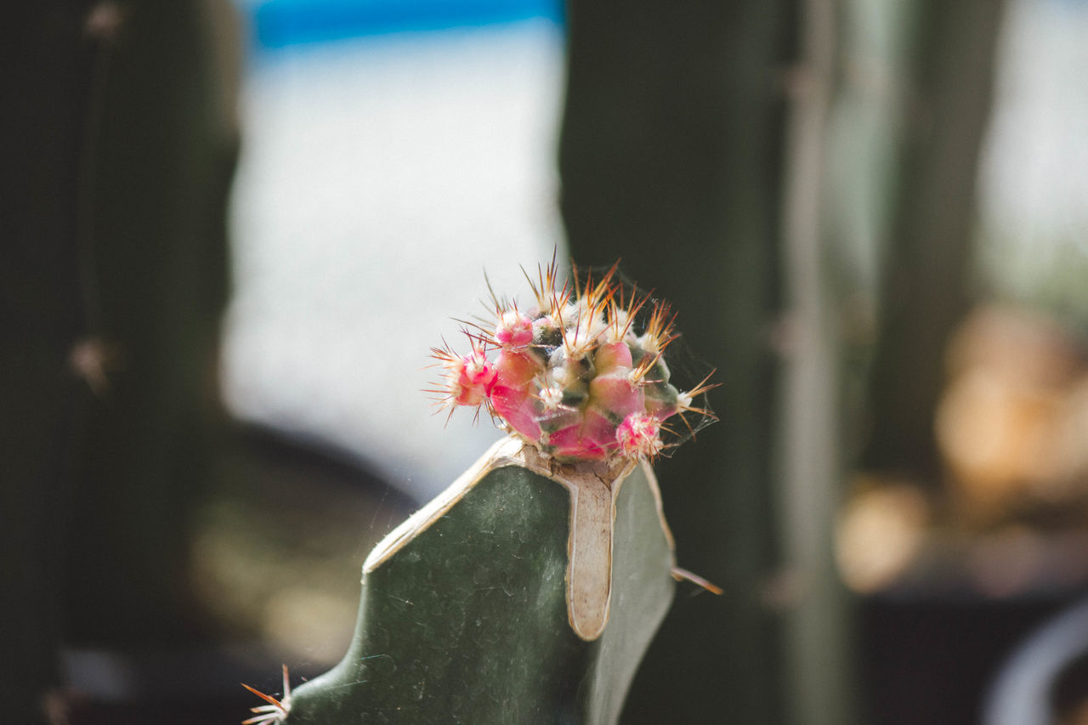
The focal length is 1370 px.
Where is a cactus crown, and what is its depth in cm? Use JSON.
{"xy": [577, 370], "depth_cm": 17.0}
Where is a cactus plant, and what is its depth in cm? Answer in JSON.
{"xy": [523, 534], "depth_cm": 17.3}
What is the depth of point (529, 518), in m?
0.172
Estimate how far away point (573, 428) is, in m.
0.169
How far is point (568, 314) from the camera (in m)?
0.178
